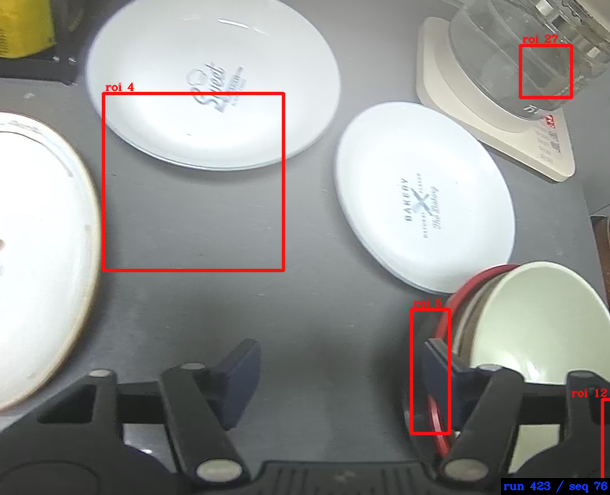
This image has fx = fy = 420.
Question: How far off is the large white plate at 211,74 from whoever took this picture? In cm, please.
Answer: Depth: 32.1cm.

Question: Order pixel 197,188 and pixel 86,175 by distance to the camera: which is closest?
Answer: Pixel 86,175 is nearer.

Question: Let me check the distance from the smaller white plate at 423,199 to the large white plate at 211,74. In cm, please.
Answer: That's roughly 20.7cm.

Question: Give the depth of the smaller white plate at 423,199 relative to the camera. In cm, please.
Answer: It's 34.4cm away.

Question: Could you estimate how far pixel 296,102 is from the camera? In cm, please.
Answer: The depth is 32.4cm.

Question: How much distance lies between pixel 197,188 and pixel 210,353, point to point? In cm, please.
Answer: Just about 11.4cm.

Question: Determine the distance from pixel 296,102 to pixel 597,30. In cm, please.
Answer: Close to 26.0cm.

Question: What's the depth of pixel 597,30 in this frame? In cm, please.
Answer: Close to 24.4cm.

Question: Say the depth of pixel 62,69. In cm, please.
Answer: It's roughly 26.6cm from the lens.

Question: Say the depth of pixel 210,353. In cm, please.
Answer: The camera is 25.6cm from pixel 210,353.

